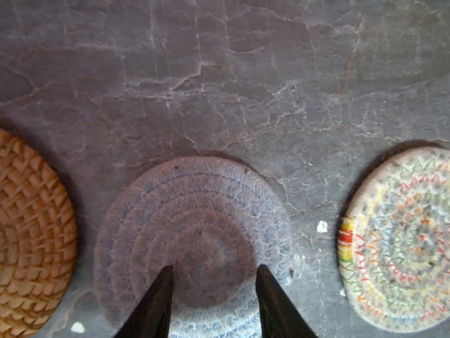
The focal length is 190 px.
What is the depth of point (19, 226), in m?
0.09
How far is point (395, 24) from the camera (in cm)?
10.5
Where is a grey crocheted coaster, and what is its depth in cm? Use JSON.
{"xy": [198, 216], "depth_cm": 9.5}
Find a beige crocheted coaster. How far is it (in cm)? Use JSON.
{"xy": [11, 227], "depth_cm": 8.7}
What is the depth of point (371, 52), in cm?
10.5
